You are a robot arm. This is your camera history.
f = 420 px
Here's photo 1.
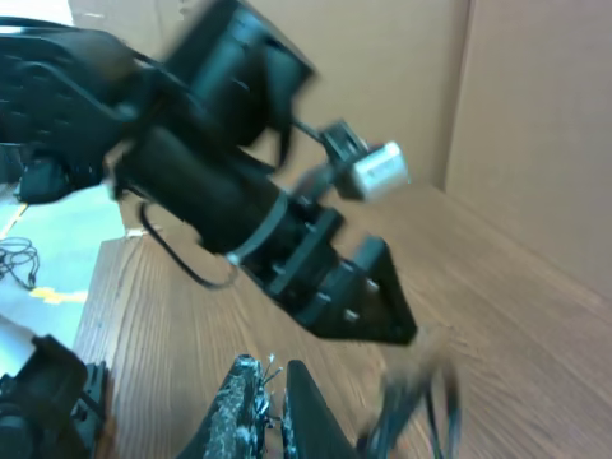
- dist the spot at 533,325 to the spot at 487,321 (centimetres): 6.2
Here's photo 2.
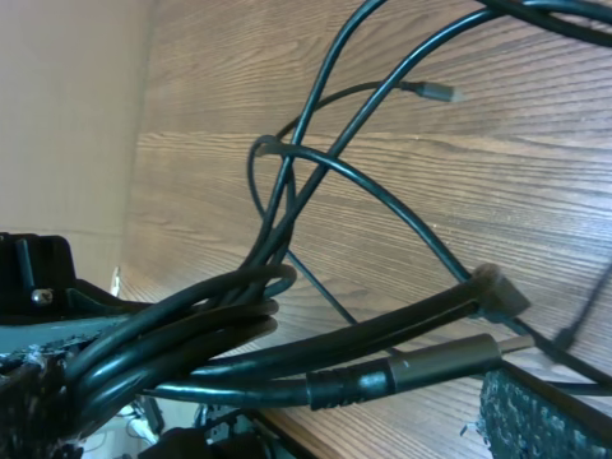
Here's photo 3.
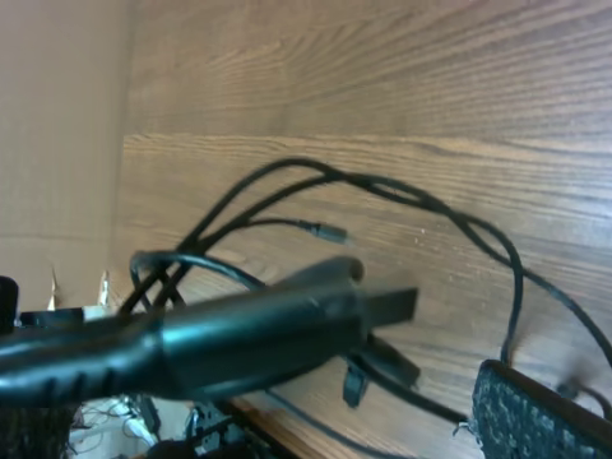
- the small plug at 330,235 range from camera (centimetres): 45.7
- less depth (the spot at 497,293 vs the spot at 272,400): spot at 497,293
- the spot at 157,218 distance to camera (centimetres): 73.1
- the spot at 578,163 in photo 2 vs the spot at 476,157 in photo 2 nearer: spot at 578,163 in photo 2
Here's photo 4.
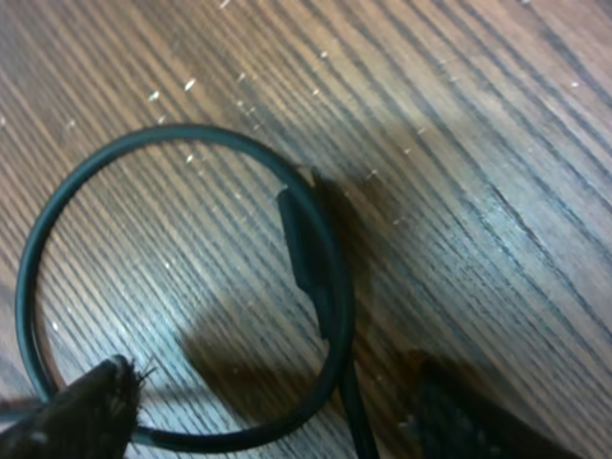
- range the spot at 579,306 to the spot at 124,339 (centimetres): 11.4
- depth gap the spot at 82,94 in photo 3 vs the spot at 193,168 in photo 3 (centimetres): 12.9
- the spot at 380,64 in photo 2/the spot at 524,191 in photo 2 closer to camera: spot at 524,191 in photo 2
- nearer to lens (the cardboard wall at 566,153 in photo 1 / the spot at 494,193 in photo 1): cardboard wall at 566,153 in photo 1
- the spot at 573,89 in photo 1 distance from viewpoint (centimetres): 67.3
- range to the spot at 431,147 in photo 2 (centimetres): 40.0
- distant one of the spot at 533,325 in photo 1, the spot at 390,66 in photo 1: spot at 390,66 in photo 1
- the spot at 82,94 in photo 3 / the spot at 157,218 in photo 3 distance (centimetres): 30.5
